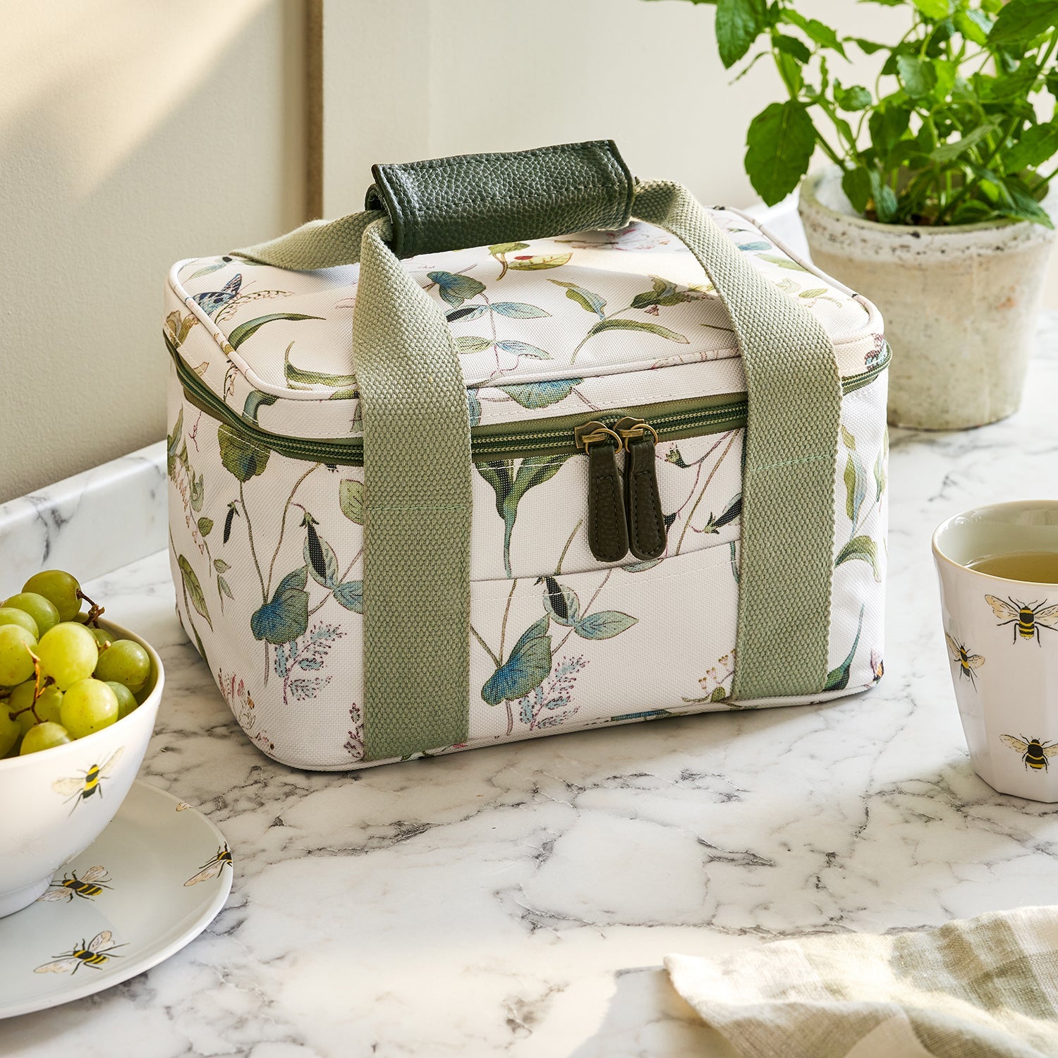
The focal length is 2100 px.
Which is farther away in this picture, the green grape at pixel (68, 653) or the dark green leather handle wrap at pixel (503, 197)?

the dark green leather handle wrap

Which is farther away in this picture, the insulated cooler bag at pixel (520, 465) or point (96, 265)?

point (96, 265)

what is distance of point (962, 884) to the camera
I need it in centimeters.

70.2 centimeters

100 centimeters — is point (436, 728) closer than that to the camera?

yes

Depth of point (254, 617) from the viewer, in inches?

28.7 inches

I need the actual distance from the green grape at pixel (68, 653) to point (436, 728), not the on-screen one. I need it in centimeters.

15.3 centimeters

